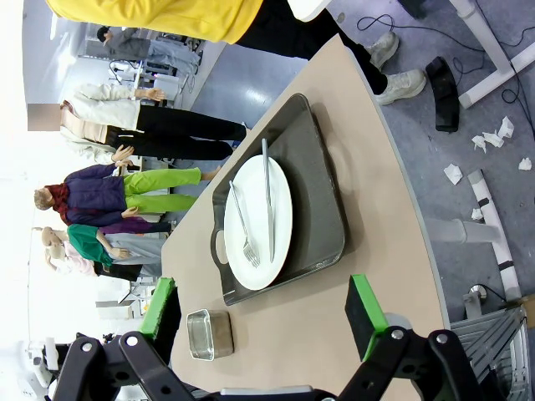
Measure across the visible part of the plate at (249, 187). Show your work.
True size ≈ 25.8 cm
Edge pixels: (258, 155), (258, 289)
Apparent size = 289 - 155 = 134 px
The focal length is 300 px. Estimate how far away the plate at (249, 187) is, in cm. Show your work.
Distance from the camera = focal length × true size / apparent size = 300 × 25.8 / 134 = 57.8 cm
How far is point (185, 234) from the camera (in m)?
1.04
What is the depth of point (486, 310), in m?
0.92
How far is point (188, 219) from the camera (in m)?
1.02
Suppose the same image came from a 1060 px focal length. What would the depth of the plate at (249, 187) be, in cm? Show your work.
Distance from the camera = focal length × true size / apparent size = 1060 × 25.8 / 134 = 204.1 cm
